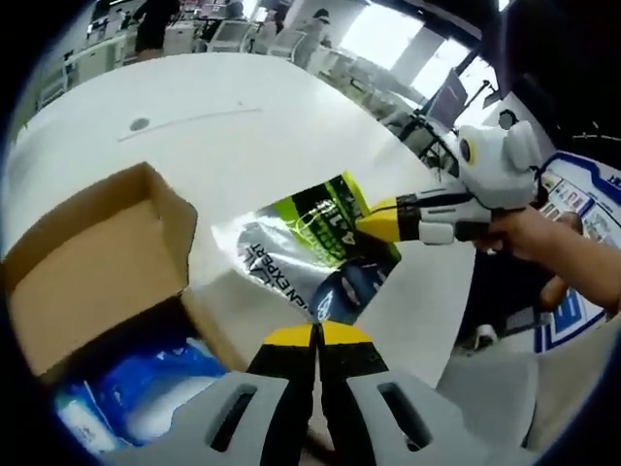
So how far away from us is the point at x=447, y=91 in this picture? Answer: 0.512 metres
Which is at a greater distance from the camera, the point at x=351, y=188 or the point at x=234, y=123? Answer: the point at x=234, y=123
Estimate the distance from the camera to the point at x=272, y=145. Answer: 0.306 metres
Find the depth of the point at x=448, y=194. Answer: 0.177 metres
